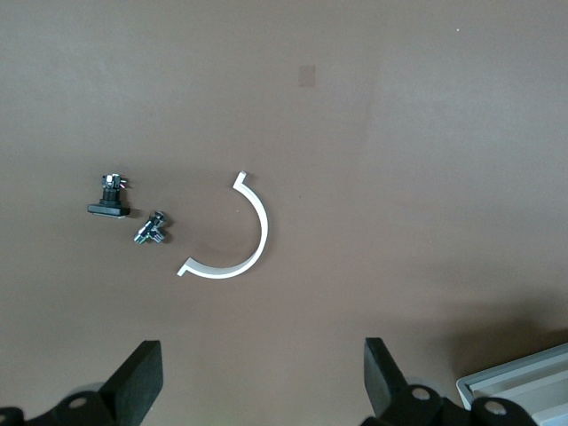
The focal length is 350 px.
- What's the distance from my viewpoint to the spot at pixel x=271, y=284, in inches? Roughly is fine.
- about 22 inches
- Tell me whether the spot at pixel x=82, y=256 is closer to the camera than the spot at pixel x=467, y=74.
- no
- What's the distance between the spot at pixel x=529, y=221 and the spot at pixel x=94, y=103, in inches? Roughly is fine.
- about 27 inches
